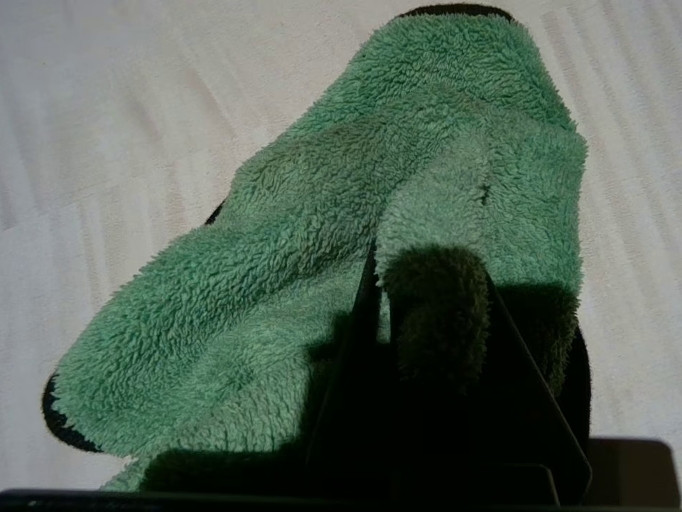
<question>Report the depth value at point (354,176).
Options: 0.13 m | 0.25 m</question>
<answer>0.13 m</answer>
<question>Report the depth value at point (38,44).
Options: 0.16 m | 0.04 m | 0.02 m | 0.08 m</question>
<answer>0.16 m</answer>
<question>Report the depth value at point (640,199).
Options: 0.12 m | 0.06 m</question>
<answer>0.12 m</answer>
<question>Report the depth value at point (415,73).
Options: 0.19 m | 0.12 m</question>
<answer>0.12 m</answer>
<question>Report the depth value at point (45,347).
Options: 0.07 m | 0.14 m</question>
<answer>0.14 m</answer>
<question>Report the depth value at point (614,180).
Options: 0.12 m | 0.20 m</question>
<answer>0.12 m</answer>
<question>Work out how far point (108,91) is from the camera's viewpoint.
Options: 0.07 m | 0.15 m | 0.32 m</question>
<answer>0.15 m</answer>
